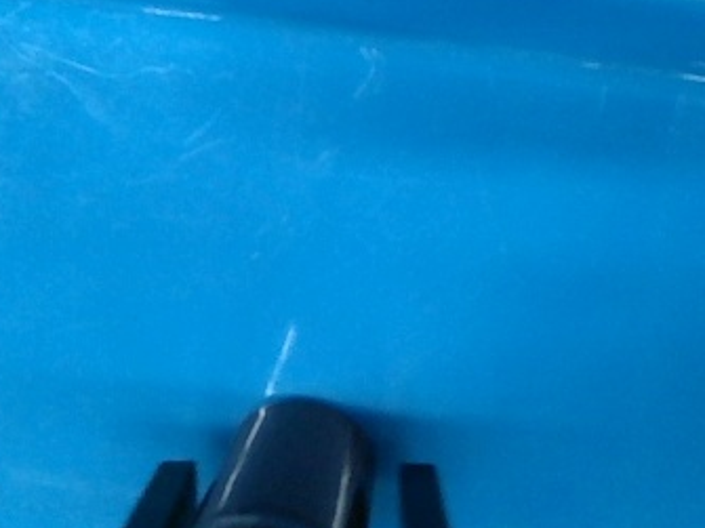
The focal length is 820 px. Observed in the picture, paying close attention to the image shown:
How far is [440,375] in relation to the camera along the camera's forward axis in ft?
0.52

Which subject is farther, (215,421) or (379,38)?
(215,421)

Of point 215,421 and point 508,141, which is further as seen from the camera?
point 215,421

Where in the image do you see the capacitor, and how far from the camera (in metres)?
(280, 526), 0.120 metres

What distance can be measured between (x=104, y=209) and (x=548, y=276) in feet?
0.28

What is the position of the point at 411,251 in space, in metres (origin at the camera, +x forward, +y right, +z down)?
(0.151, 0.011, -0.002)

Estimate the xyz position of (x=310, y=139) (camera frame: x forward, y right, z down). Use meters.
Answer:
(0.147, -0.008, -0.022)

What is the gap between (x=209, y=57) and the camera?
5.65 inches

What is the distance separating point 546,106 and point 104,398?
103 mm

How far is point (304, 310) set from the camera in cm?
15.7

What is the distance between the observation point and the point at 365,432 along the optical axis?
0.16m

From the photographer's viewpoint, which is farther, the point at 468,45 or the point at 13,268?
the point at 13,268

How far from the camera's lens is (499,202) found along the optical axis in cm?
14.7

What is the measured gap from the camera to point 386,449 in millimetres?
164

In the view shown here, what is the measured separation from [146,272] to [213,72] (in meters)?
0.04

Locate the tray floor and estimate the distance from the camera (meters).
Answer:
(297, 137), 0.147 meters

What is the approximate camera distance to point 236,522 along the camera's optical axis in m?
0.12

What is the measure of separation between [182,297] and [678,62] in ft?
0.32

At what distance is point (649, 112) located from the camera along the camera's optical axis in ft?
0.46
